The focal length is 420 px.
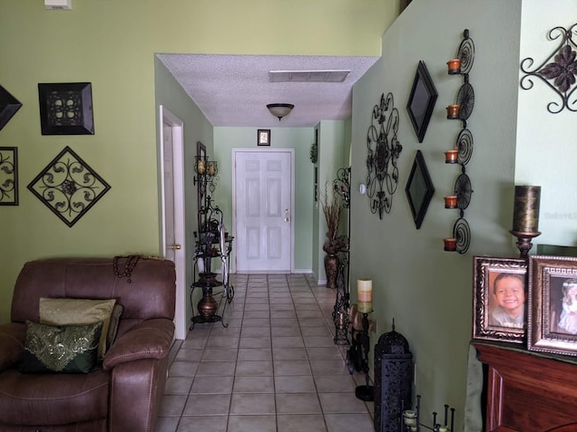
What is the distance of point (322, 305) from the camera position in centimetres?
511

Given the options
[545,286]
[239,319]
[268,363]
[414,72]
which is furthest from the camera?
[239,319]

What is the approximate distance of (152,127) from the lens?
9.67ft

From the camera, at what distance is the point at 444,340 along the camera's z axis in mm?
1936

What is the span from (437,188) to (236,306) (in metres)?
3.59

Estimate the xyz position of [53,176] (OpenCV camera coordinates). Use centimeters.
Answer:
(-165, -28, 292)

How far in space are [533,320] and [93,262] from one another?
2.46 metres

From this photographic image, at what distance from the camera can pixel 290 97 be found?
431 centimetres

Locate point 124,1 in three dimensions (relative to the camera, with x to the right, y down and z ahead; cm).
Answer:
(-113, -148, 288)

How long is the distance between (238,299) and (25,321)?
3.18 meters

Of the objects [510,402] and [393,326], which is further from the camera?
[393,326]

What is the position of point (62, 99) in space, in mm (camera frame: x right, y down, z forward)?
(-1561, -807, 2882)

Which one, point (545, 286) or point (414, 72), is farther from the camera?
point (414, 72)

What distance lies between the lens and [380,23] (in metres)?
2.96

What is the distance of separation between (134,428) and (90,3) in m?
2.70

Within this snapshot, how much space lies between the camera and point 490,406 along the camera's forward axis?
1252 mm

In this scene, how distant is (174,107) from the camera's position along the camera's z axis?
3.57m

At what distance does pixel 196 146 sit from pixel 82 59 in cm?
195

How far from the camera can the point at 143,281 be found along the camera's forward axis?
2.59 meters

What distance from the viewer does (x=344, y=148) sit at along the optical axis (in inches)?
232

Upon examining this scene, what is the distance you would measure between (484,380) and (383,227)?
5.49 ft

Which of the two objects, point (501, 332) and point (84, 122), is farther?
point (84, 122)

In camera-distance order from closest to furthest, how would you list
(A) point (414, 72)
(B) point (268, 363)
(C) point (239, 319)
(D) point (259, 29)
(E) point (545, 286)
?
(E) point (545, 286), (A) point (414, 72), (D) point (259, 29), (B) point (268, 363), (C) point (239, 319)
